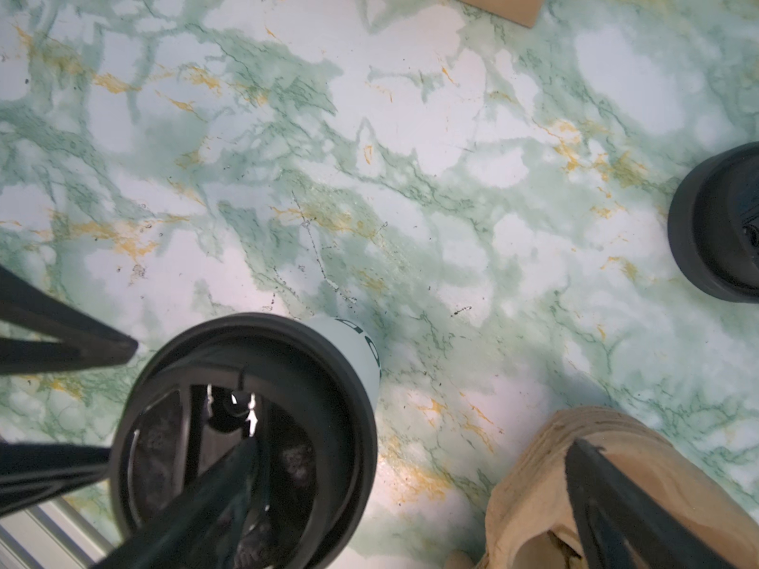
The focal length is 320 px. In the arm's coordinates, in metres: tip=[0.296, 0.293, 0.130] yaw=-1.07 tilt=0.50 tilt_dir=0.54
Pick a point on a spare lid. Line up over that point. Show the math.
Spare lid: at (756, 222)
Spot straight below the gripper: (406, 365)
Error right in the picture ≈ 0.198 m
Error up in the picture ≈ 0.084 m
Picture right, in the arm's axes = (cos(yaw), sin(yaw)) = (cos(-1.07), sin(-1.07)) = (0.480, -0.877)
Picture up, in the arm's axes = (-sin(yaw), cos(yaw)) = (0.877, 0.480)
Move = error right × picture right + error up × picture up = 0.198 × (0.480, -0.877) + 0.084 × (0.877, 0.480) = (0.169, -0.133) m
New position = tip + move = (0.296, 0.293) + (0.169, -0.133) = (0.465, 0.160) m
Distance to move = √(0.169² + (-0.133)²) = 0.215 m
Already lined up (within 0.02 m)? 0.215 ≥ 0.02, so no
